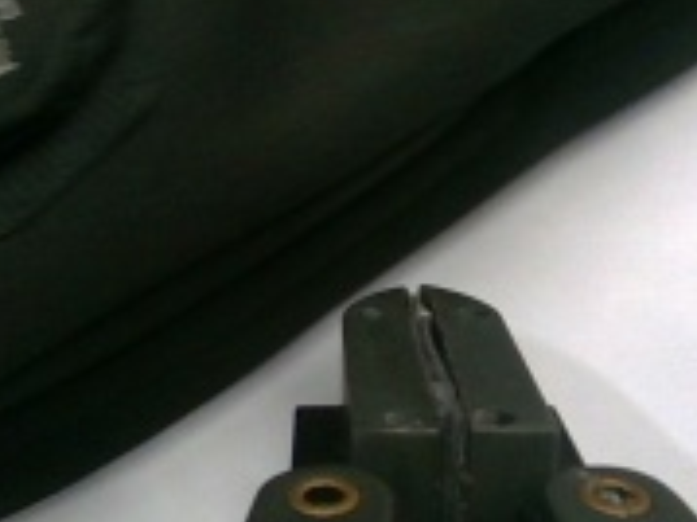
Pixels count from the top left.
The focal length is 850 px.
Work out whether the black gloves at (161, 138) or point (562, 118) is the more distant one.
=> Point (562, 118).
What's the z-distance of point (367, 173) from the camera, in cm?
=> About 12.4 cm from the camera.
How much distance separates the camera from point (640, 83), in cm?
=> It's about 14.1 cm away.
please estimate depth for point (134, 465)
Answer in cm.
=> It's about 11.7 cm away.
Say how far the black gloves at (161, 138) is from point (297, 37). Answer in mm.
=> approx 26 mm
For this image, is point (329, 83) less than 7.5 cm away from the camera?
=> No.
